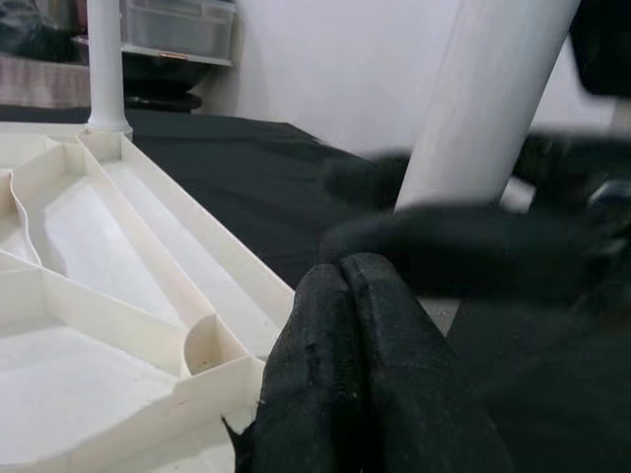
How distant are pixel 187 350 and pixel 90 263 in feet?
0.428

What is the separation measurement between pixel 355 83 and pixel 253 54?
34.7 centimetres

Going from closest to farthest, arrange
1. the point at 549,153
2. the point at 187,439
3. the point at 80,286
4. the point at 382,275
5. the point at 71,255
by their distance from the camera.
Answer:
the point at 382,275 < the point at 549,153 < the point at 187,439 < the point at 80,286 < the point at 71,255

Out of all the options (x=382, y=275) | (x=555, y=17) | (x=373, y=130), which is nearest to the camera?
(x=382, y=275)

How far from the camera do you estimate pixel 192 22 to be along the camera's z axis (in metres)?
0.964

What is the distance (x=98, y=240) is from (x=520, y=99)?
0.301 meters

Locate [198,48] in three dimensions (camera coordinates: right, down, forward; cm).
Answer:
(-31.5, -46.3, 99.6)

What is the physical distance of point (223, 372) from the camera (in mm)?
169

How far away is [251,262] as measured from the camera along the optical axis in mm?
267

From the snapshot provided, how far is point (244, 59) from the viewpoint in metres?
1.022

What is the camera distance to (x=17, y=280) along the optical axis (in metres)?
0.219

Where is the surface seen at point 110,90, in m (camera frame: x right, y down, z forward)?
(-0.262, -0.176, 0.488)

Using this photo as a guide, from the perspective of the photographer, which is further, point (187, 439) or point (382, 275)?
point (187, 439)

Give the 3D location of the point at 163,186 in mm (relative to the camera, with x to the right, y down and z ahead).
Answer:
(-156, -45, 385)

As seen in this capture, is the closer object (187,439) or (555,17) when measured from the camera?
(555,17)

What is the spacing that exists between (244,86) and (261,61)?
0.317 feet

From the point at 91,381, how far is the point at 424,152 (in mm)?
190

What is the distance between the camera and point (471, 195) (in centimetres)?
11.7

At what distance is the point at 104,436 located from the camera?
0.456ft

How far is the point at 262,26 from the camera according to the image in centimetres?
94.7

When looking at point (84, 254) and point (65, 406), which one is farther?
point (84, 254)

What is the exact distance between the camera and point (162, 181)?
38.5 centimetres
